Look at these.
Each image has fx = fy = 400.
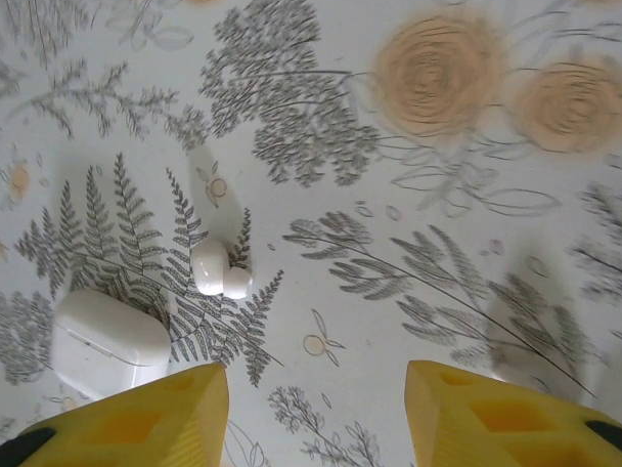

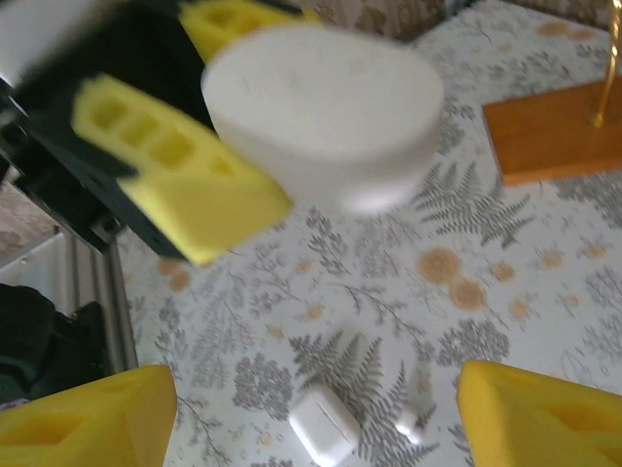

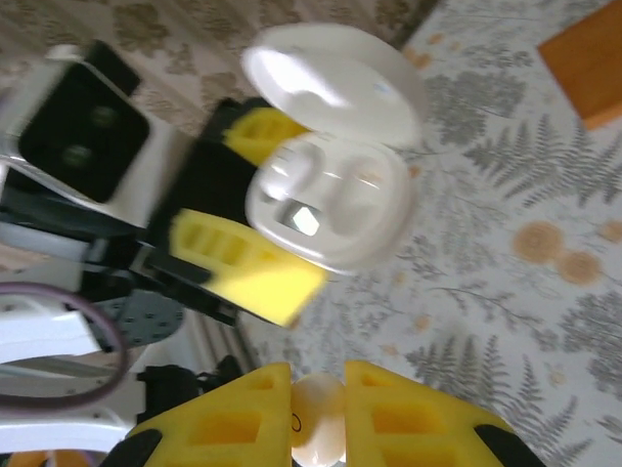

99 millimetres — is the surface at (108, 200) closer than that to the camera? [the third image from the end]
nope

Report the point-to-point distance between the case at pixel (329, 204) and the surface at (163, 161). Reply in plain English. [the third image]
As the crow flies, the case at pixel (329, 204) to the surface at (163, 161) is 107 millimetres.

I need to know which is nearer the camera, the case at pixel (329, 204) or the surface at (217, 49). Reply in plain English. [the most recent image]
When the case at pixel (329, 204) and the surface at (217, 49) are compared by distance to the camera, the closer is the case at pixel (329, 204).

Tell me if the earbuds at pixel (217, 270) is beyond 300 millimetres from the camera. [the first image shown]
nope

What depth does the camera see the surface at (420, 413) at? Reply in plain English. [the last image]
As far as I can tell, the surface at (420, 413) is 71 millimetres from the camera.

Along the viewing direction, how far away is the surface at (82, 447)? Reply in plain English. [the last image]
The range from the camera to the surface at (82, 447) is 377 millimetres.

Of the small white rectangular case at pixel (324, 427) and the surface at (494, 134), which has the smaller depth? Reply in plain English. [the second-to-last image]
Between the small white rectangular case at pixel (324, 427) and the surface at (494, 134), the one more in the foreground is the small white rectangular case at pixel (324, 427).

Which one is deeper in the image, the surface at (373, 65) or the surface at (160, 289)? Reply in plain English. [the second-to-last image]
For the surface at (160, 289) versus the surface at (373, 65), the deeper object is the surface at (160, 289).

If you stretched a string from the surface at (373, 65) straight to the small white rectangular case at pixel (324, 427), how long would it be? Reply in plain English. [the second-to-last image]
The distance of the surface at (373, 65) from the small white rectangular case at pixel (324, 427) is about 295 millimetres.

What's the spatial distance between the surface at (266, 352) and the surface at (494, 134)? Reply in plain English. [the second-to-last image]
distance from the surface at (266, 352) to the surface at (494, 134) is roughly 342 millimetres

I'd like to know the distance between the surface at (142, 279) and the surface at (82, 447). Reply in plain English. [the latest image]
Going straight from the surface at (142, 279) to the surface at (82, 447) covers 233 millimetres.

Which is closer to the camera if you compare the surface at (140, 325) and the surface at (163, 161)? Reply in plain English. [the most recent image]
Of the surface at (140, 325) and the surface at (163, 161), nearest the camera position is the surface at (163, 161).

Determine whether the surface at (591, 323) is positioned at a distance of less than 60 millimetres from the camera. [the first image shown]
nope

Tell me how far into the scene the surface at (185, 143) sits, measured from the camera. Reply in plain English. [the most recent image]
From the lens, the surface at (185, 143) is about 196 millimetres away.

